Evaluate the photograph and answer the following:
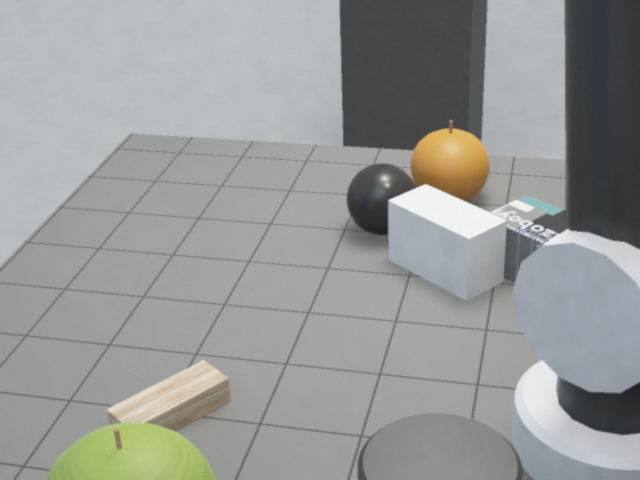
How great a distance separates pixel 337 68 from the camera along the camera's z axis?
10.301 ft

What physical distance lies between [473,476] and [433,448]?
0.020 meters

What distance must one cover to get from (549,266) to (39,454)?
293 millimetres

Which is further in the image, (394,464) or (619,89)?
(619,89)

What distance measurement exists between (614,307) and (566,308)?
0.086 ft

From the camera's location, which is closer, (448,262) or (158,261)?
(448,262)

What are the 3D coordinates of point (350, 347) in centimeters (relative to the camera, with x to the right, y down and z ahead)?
(1.9, 6.7, 64.1)

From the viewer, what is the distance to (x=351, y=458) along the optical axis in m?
0.551

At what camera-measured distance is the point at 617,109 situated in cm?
43.5

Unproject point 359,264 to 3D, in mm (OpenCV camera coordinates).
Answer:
(28, 17, 730)

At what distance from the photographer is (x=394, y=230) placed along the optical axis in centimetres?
71.7

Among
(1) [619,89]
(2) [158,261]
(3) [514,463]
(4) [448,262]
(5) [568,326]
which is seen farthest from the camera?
(2) [158,261]

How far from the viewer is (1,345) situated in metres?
0.657

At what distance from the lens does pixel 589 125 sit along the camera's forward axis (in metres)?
0.446

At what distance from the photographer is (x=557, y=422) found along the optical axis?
0.517 meters

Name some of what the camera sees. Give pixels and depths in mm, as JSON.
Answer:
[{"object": "ball", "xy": [376, 195], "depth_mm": 734}]

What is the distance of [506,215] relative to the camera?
700 mm

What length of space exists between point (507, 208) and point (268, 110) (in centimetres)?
219.5
